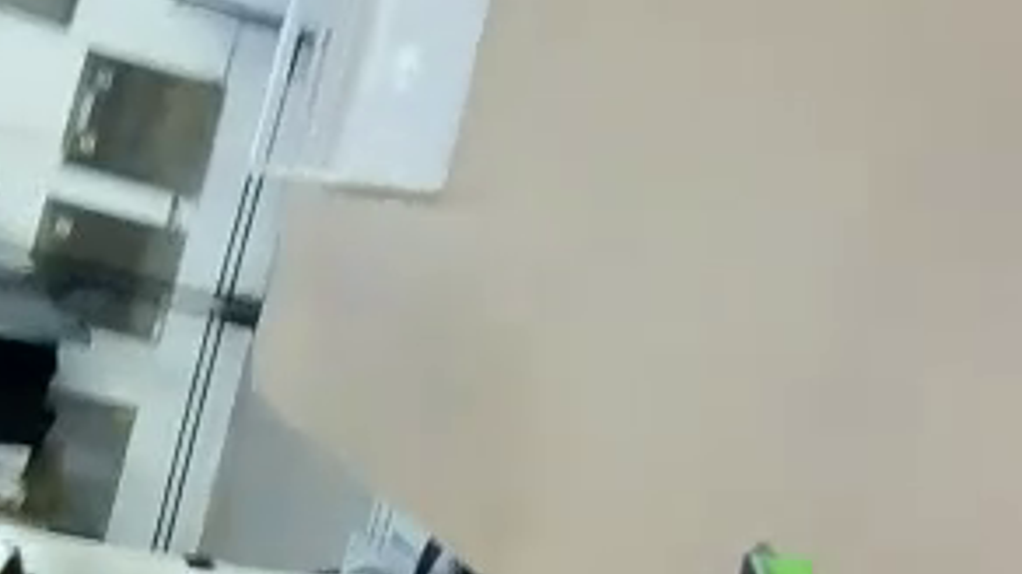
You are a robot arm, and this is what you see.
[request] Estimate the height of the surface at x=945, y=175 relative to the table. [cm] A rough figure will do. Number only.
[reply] 0
